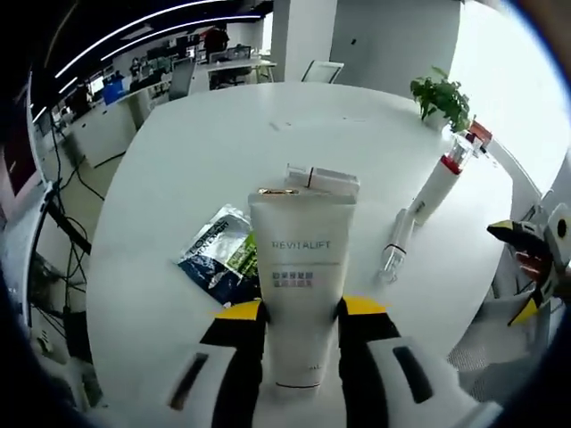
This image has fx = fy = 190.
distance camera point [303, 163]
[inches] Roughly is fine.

14 in

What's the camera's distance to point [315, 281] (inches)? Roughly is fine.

4 in

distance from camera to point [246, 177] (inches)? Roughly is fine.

13 in

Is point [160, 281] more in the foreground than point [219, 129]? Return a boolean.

True

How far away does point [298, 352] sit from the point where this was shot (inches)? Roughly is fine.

4 in

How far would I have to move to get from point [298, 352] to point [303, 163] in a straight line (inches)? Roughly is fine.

13 in

